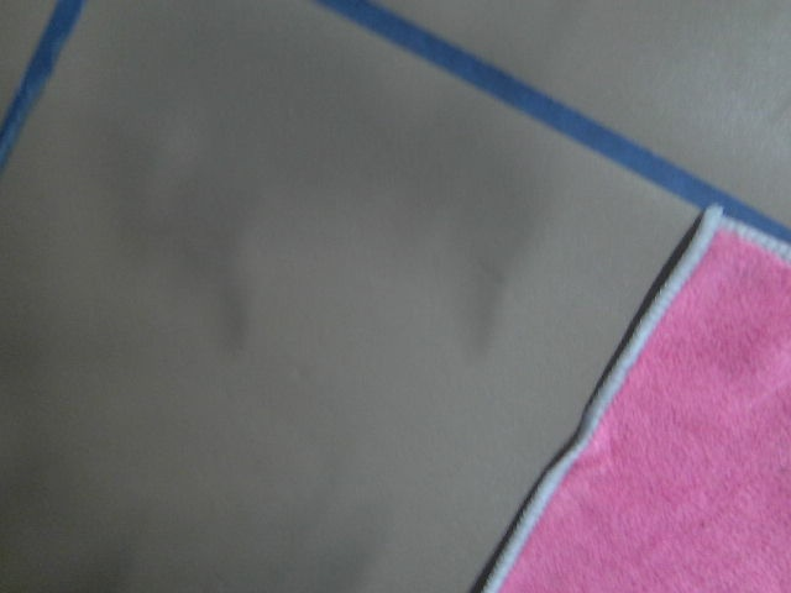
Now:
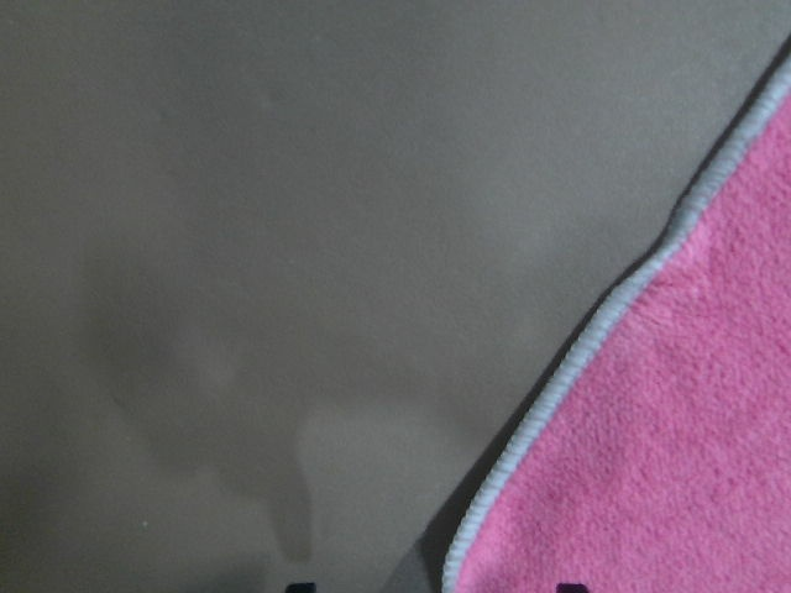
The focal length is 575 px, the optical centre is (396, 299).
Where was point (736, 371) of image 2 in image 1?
[637, 517]
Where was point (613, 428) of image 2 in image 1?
[559, 563]
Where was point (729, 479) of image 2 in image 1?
[642, 587]
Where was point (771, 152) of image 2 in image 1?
[644, 373]
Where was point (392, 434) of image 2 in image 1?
[409, 582]
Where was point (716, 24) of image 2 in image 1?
[596, 289]
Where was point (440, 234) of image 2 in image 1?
[425, 449]
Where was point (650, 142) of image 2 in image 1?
[560, 373]
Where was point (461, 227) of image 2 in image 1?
[438, 443]
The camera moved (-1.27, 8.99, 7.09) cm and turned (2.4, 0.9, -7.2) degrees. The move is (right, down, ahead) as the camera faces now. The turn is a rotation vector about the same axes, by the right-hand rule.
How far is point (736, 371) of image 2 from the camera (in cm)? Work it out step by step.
In image 1: (637, 517)
Lens distortion: small
Corrected for the turn = (637, 517) rotated by (-2.4, -0.9, 7.2) degrees = (600, 572)
Disparity in y = 572 - 371 = 201 px
Pixels from centre = 572 - 299 = 273 px
Depth = (focal length × move down - pixels from centre × move ahead) / disparity = (575 × 8.99 - 273 × 7.09) / 201 = (5169.25 - 1935.57) / 201 = 3233.68 / 201 = 16.1 cm
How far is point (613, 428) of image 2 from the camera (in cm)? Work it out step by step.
In image 1: (559, 563)
Lens distortion: small
Corrected for the turn = (559, 563) rotated by (-2.4, -0.9, 7.2) degrees = (516, 610)
Disparity in y = 610 - 428 = 182 px
Pixels from centre = 610 - 299 = 311 px
Depth = (focal length × move down - pixels from centre × move ahead) / disparity = (575 × 8.99 - 311 × 7.09) / 182 = (5169.25 - 2204.99) / 182 = 2964.26 / 182 = 16.3 cm
